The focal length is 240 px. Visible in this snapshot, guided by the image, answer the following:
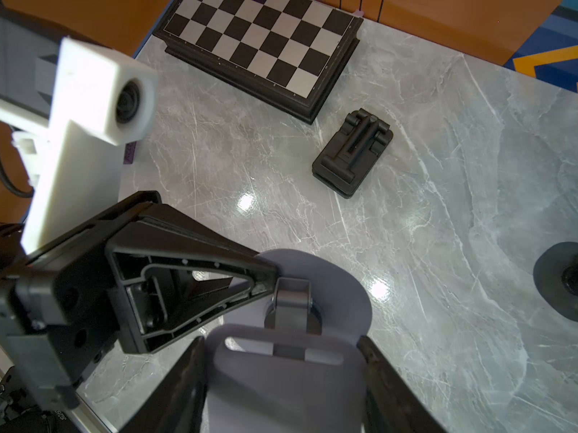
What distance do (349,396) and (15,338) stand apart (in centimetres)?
12.4

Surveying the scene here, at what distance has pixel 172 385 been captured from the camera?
64 mm

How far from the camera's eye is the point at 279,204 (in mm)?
367

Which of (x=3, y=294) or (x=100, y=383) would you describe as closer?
(x=3, y=294)

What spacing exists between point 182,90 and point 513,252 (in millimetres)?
549

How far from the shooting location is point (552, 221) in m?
0.316

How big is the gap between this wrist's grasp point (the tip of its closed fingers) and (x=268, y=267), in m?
0.042

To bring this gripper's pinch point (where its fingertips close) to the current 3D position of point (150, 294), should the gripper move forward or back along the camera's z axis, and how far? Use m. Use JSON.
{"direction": "forward", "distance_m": 0.027}

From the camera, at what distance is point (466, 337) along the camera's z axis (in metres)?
0.308

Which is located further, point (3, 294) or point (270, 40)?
point (270, 40)

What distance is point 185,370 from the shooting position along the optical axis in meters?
0.069

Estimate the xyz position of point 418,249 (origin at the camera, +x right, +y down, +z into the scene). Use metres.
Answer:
(0.174, 0.041, 0.331)

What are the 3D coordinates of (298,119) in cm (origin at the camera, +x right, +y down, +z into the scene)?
(1.5, -14.5, 38.6)

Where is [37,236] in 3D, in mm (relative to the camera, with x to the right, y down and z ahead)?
(-108, 8, 102)

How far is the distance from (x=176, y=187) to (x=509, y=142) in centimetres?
49.4

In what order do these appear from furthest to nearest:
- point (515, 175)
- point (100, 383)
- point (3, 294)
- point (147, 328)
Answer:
point (100, 383), point (515, 175), point (147, 328), point (3, 294)

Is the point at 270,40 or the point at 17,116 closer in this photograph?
the point at 17,116

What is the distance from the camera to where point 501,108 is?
348mm

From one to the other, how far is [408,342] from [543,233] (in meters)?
0.214

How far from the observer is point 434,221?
0.335 meters

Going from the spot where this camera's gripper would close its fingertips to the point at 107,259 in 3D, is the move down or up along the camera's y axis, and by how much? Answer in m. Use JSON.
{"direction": "up", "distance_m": 0.030}

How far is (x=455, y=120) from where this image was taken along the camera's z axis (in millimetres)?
354

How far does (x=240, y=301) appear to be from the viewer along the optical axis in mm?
136

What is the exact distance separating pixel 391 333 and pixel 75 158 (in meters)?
0.351

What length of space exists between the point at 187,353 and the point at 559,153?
0.479 m

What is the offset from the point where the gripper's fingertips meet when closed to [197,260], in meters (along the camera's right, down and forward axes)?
(-0.046, -0.028, 0.028)

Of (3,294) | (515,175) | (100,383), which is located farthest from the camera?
(100,383)
